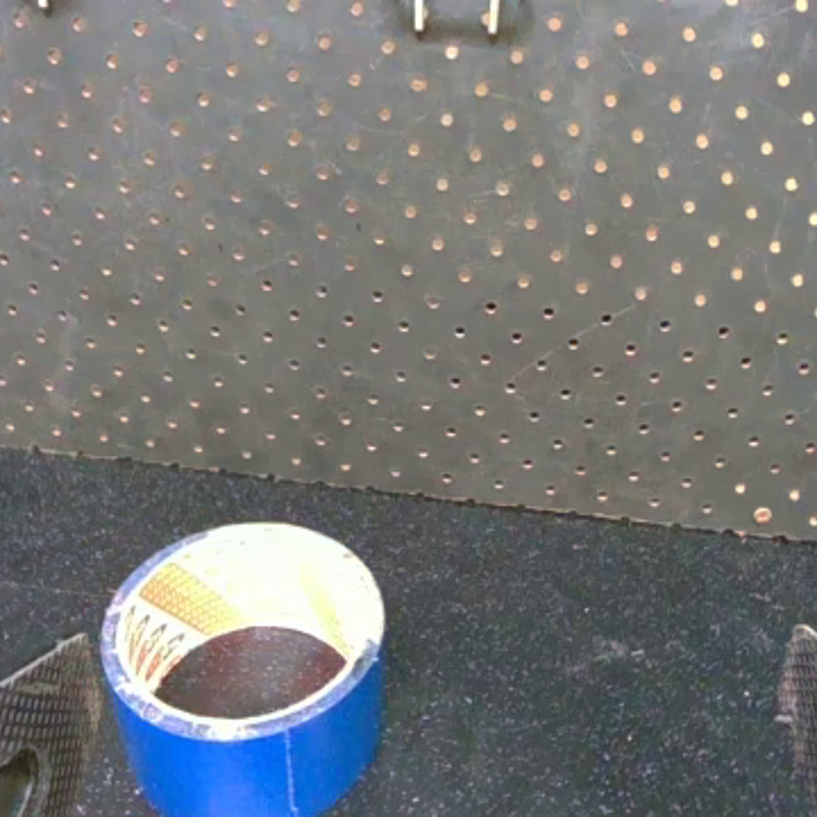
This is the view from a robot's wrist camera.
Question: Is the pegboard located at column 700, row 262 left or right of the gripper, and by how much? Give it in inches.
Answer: 4.1 in right

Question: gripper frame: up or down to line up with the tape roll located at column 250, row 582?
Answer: Down

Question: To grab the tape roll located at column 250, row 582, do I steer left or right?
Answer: Left

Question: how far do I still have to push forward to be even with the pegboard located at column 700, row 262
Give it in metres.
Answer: 0.237 m

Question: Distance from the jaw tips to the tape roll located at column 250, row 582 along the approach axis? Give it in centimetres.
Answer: 14.6 cm

